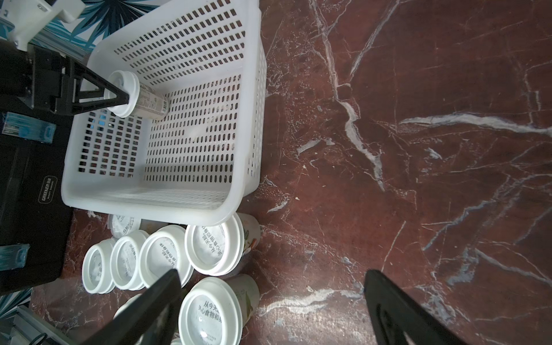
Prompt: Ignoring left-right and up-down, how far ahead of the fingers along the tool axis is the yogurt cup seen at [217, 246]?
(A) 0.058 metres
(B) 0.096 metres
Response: B

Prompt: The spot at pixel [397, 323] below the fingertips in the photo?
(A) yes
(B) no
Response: A

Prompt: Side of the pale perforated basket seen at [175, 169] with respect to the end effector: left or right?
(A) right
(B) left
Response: B

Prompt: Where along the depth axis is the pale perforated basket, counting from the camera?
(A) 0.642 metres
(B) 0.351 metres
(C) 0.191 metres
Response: B

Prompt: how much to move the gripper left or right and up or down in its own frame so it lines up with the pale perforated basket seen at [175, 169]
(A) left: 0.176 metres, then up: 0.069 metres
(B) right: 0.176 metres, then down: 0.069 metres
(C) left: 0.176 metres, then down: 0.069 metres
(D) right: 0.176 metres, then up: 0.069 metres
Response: C

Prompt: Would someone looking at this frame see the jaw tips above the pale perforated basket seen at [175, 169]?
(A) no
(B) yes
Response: A

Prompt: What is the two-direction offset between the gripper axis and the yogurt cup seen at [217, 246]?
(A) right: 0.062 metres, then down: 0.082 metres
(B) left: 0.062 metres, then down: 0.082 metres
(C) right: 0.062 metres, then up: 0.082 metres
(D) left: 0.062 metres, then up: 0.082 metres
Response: B

